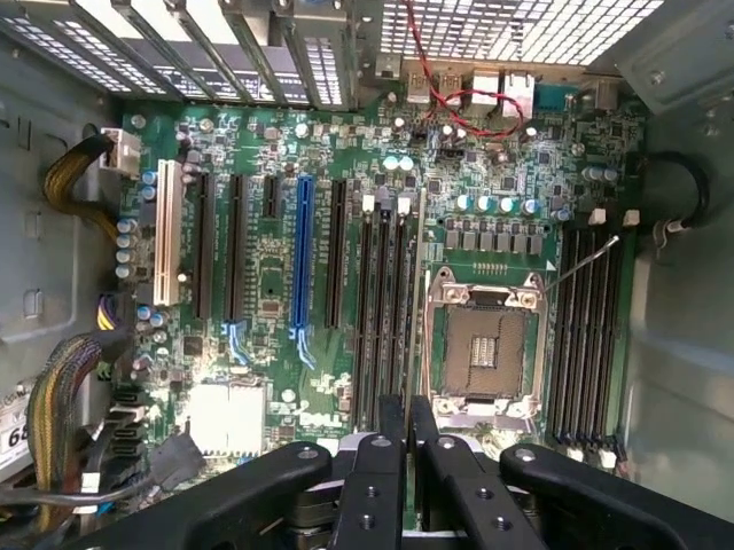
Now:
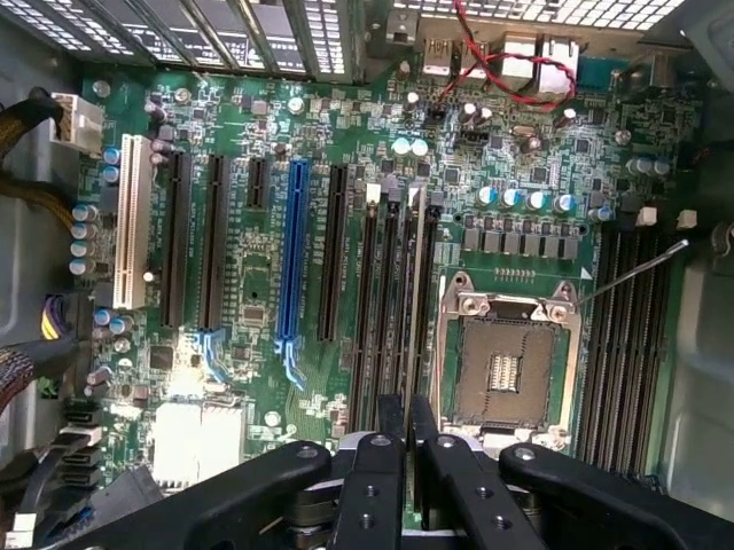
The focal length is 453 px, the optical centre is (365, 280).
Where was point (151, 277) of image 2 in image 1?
[184, 278]
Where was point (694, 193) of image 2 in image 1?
[640, 195]
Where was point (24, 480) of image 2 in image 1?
[84, 450]
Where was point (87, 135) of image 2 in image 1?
[129, 161]
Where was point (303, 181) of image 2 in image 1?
[309, 194]
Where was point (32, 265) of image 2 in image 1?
[86, 270]
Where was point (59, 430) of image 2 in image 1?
[109, 409]
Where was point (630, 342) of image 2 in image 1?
[589, 322]
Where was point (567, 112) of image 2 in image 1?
[528, 131]
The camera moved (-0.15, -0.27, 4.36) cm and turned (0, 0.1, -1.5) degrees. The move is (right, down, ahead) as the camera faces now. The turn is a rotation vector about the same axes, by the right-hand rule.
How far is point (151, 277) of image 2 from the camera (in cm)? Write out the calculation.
Match in image 1: (184, 278)
Lens distortion: small
Without the rotation = (184, 278) rotated by (0, -0.1, 1.5) degrees = (183, 273)
Shift in x = 183 - 151 = 32 px
Pixels from centre = 183 - 365 = -182 px
Depth = (focal length * move right - pixels from centre * move ahead) / shift = (453 * (-0.15) - (-182) * 4.36) / 32 = (-67.95 - (-793.52)) / 32 = 725.57 / 32 = 22.7 cm
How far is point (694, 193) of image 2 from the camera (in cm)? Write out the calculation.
Match in image 1: (640, 195)
Lens distortion: small
Without the rotation = (640, 195) rotated by (0, -0.1, 1.5) degrees = (641, 202)
Shift in x = 641 - 694 = -53 px
Pixels from centre = 641 - 365 = 276 px
Depth = (focal length * move right - pixels from centre * move ahead) / shift = (453 * (-0.15) - 276 * 4.36) / (-53) = (-67.95 - 1203.36) / (-53) = -1271.31 / (-53) = 24.0 cm
